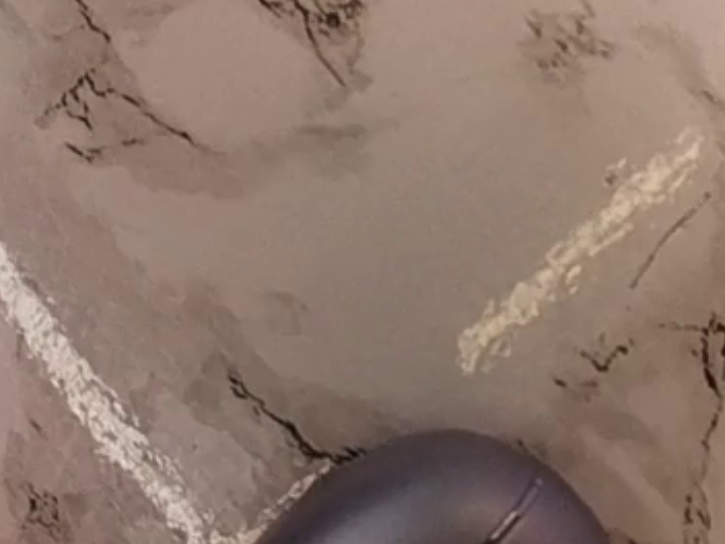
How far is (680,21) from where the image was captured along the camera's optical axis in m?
0.117

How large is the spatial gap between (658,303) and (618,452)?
2.5 cm

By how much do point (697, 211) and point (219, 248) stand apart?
0.263 feet

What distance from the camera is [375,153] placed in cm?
11.6

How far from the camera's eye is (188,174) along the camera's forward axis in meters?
0.118

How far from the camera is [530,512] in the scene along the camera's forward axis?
0.269 feet

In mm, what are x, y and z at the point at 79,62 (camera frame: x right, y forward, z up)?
(-54, 123, 39)

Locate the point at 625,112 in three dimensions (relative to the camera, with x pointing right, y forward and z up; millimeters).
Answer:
(45, 115, 28)

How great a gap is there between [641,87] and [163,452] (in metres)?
0.102

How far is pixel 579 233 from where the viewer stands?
112 mm

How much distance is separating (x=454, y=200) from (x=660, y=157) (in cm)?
3.7

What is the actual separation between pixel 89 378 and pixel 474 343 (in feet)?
0.210

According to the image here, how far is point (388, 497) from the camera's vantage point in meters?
0.084

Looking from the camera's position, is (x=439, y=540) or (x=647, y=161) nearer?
(x=439, y=540)

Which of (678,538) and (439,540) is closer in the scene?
(439,540)

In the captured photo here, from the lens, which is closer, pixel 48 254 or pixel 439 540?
pixel 439 540

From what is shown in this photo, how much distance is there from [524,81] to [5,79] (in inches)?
3.83

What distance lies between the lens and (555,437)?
0.349ft

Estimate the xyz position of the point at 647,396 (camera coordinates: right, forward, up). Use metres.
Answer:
(0.046, 0.107, -0.020)

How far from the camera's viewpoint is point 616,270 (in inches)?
4.34

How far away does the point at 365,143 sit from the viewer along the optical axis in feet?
0.382
